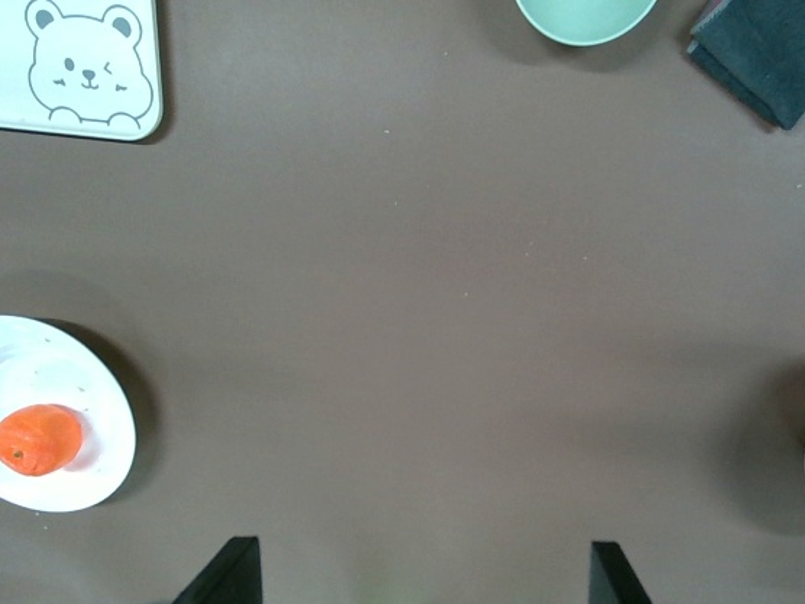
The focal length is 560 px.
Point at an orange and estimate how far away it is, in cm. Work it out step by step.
Location: (38, 439)
Endpoints: (42, 404), (42, 475)
Size in pixels = 475 - 404 = 71 px
True size ≈ 7.3 cm
Distance = focal length × true size / size in pixels = 560 × 7.3 / 71 = 57.6 cm
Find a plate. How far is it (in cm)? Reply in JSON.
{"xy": [90, 467], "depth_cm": 61.5}
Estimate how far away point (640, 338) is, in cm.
54.0
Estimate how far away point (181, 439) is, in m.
0.613
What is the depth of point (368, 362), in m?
0.569
